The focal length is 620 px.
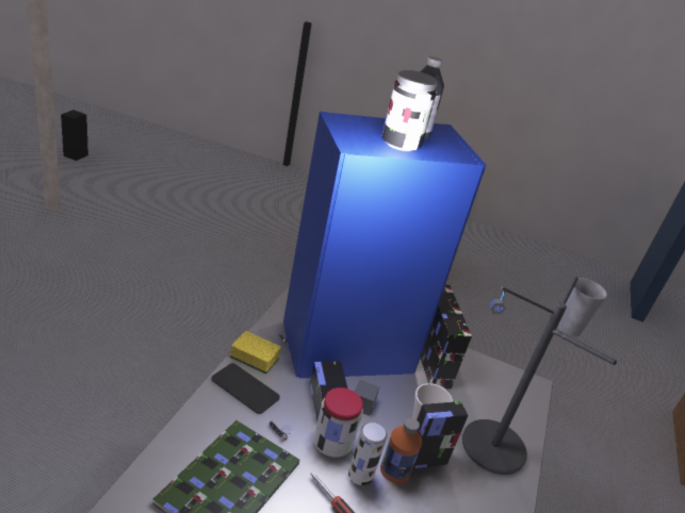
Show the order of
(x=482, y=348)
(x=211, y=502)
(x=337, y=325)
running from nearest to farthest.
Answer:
(x=211, y=502), (x=337, y=325), (x=482, y=348)

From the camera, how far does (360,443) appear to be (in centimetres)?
119.5

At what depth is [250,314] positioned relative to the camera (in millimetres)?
2766

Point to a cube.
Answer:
(367, 395)

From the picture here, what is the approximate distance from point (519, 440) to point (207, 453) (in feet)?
2.283

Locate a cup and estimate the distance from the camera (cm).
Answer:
(582, 307), 130.1 cm

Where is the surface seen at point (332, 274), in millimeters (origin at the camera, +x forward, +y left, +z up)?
(1312, 20, -37)

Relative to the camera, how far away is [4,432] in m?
2.050

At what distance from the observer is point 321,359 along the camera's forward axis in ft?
4.752

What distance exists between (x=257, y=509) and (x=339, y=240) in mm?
535

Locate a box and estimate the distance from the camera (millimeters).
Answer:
(445, 342), 1444 millimeters

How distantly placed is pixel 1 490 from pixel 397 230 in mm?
1484

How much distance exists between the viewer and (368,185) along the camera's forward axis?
1207mm

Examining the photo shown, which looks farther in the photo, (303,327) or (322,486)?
(303,327)

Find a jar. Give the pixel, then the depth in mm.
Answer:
[338, 422], 1236 mm

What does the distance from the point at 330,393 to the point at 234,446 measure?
0.717 feet

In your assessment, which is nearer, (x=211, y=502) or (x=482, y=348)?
(x=211, y=502)

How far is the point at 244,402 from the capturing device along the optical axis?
1367 mm

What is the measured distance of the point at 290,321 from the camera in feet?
5.065

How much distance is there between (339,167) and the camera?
1174 millimetres

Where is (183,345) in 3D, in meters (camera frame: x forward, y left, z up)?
(2.530, 0.640, -0.359)
